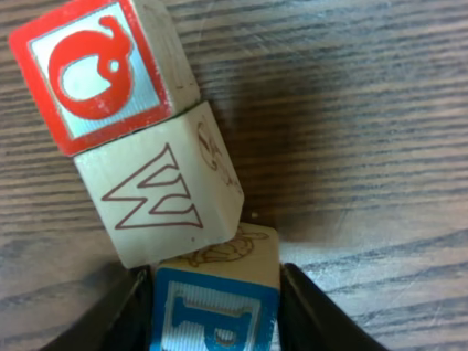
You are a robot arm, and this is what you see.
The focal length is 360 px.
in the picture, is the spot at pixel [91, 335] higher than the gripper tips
no

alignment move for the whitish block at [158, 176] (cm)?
left by 1.2 centimeters, up by 3.3 centimeters

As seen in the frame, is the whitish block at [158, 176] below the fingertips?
no

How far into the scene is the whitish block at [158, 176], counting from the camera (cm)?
8.0 centimeters

